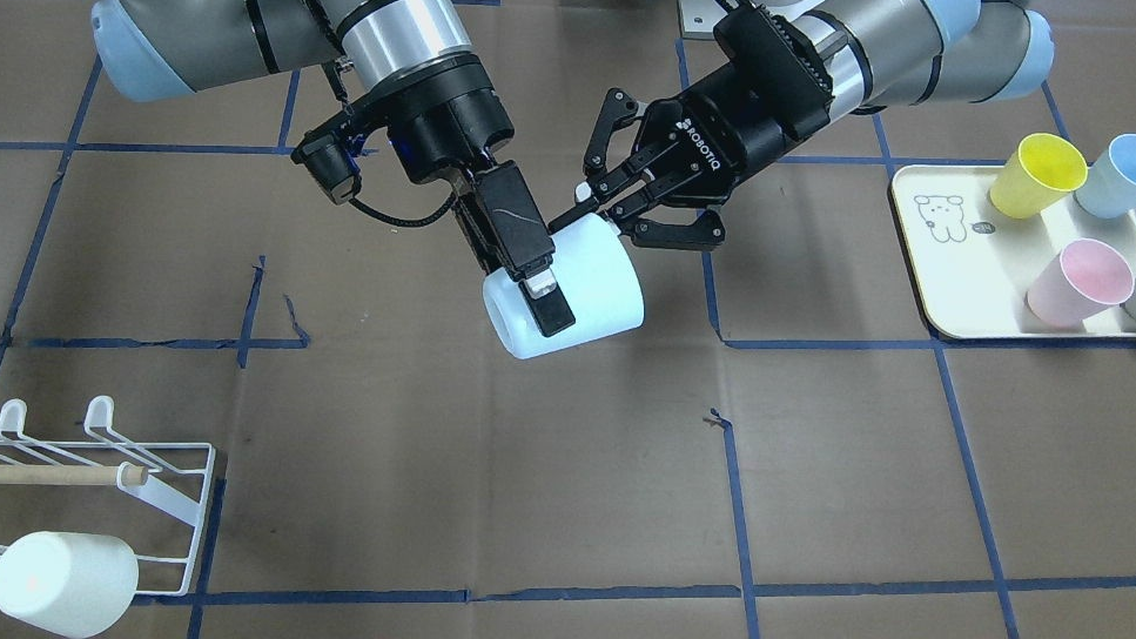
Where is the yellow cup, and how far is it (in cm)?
(1042, 170), 93.5 cm
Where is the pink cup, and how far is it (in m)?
(1089, 277), 0.879 m
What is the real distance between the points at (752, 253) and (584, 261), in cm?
45.8
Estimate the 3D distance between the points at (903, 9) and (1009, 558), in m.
0.548
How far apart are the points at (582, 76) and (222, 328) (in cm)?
51.6
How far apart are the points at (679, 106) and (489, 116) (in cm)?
13.6
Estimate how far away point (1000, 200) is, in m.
0.953
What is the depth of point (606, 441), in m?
0.806
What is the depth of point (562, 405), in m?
0.826
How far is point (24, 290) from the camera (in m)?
0.859
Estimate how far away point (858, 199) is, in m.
0.968
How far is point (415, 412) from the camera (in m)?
0.810
